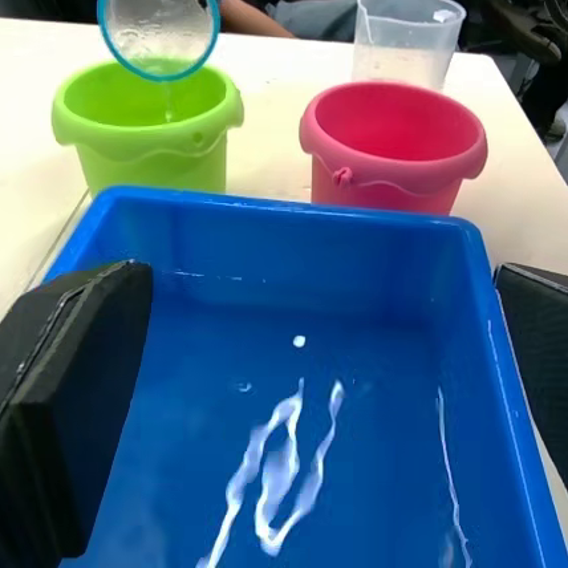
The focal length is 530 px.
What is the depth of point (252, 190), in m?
0.391
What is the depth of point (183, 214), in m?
0.258
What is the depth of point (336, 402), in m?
0.244
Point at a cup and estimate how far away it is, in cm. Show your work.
Location: (400, 43)
Endpoints: (356, 32), (455, 43)
Apparent size = √((455 − 356)² + (43 − 32)²) = 100 px
Real size ≈ 8.1 cm
Distance = focal length × real size / apparent size = 530 × 8.1 / 100 = 42.9 cm
